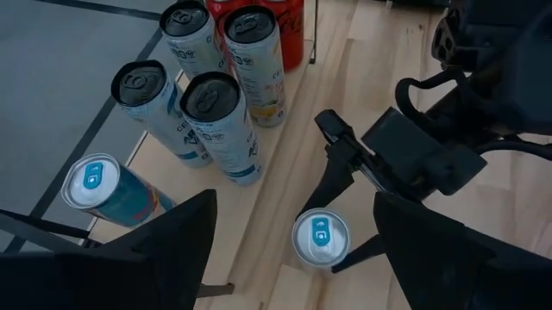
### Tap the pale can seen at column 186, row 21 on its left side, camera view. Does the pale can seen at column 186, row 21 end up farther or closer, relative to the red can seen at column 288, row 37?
closer

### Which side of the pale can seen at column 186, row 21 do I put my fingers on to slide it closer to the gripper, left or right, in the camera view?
left

